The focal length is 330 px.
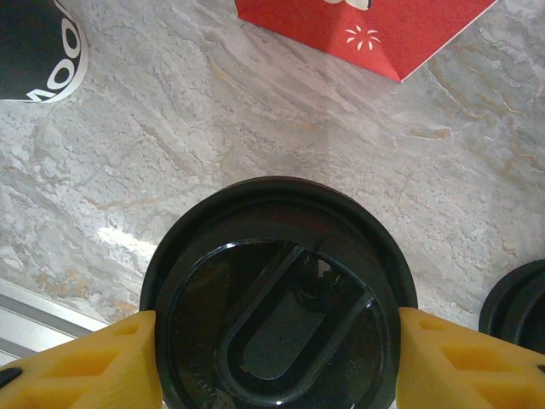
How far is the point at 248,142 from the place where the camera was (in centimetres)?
21.0

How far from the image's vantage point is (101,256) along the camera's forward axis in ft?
0.721

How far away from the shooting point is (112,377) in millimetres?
66

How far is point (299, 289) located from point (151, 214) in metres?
0.155

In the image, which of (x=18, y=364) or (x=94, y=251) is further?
(x=94, y=251)

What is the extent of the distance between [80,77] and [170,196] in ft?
0.301

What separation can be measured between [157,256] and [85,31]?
0.182 metres

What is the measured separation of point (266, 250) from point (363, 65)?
0.158m

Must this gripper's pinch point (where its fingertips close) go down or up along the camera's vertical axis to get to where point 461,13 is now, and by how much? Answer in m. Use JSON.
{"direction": "up", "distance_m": 0.107}

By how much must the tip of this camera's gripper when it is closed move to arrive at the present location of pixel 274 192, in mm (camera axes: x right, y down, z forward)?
(-1, -39, 5)

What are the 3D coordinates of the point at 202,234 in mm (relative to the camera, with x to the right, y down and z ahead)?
(-20, 8, 94)

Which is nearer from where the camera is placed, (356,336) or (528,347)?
(356,336)

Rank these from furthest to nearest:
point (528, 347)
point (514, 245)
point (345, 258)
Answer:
1. point (514, 245)
2. point (528, 347)
3. point (345, 258)

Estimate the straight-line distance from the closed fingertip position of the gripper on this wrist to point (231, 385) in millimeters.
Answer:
19

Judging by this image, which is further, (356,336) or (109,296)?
(109,296)

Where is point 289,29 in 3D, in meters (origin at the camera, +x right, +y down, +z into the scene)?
(0.010, -0.103, 0.194)

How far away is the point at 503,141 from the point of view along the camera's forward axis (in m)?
0.205

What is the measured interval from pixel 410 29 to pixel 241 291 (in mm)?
138

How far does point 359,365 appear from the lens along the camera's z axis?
0.298 ft

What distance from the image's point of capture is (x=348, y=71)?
20.4 cm

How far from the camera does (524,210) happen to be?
20.9cm

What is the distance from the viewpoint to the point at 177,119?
0.688 feet

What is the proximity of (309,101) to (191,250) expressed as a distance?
147mm

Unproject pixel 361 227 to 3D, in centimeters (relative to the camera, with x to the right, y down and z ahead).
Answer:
(2.6, 0.7, 9.8)

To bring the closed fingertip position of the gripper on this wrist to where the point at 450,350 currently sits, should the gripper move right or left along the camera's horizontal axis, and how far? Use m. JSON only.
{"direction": "right", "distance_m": 0.036}

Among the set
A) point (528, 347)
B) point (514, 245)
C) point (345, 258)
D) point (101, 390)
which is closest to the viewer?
point (101, 390)

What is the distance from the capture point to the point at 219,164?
0.694ft
